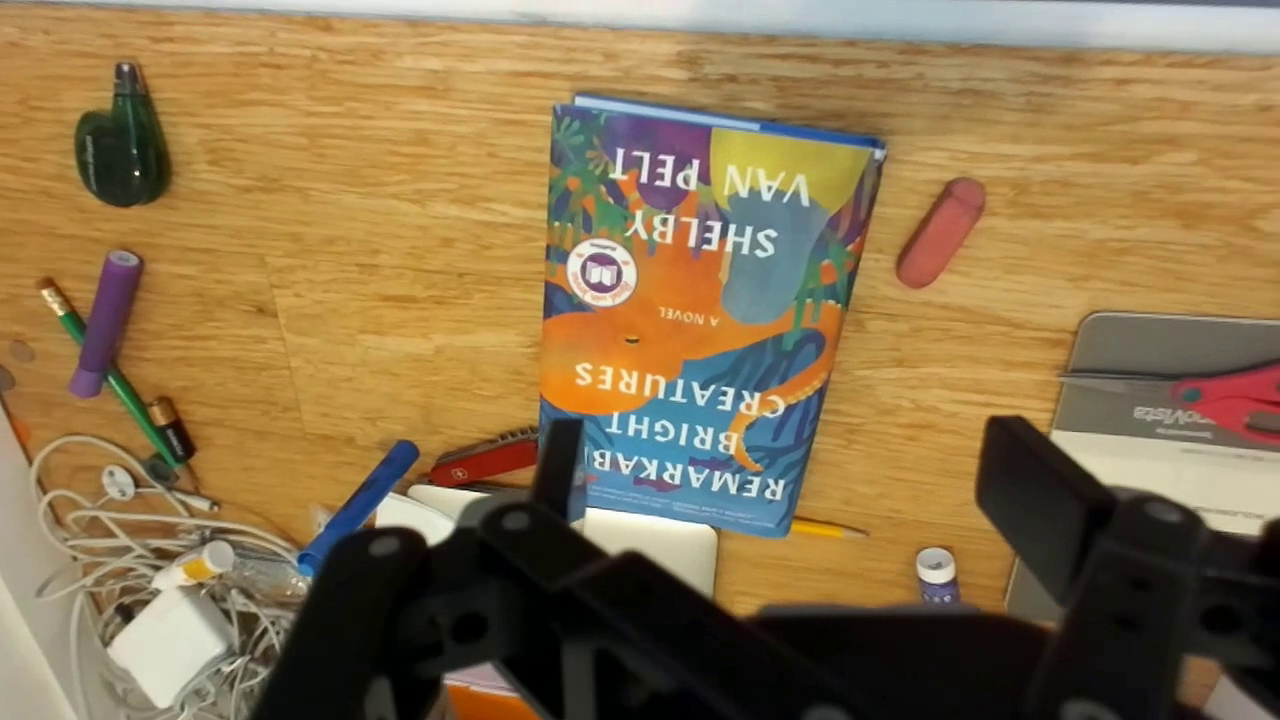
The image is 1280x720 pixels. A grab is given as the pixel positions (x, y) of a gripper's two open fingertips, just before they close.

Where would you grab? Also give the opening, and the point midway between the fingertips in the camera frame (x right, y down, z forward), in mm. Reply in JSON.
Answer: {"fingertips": [[76, 352], [137, 362]], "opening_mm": 48, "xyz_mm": [-380, -5, 518]}

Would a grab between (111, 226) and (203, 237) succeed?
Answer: No

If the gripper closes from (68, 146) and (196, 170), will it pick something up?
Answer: Yes

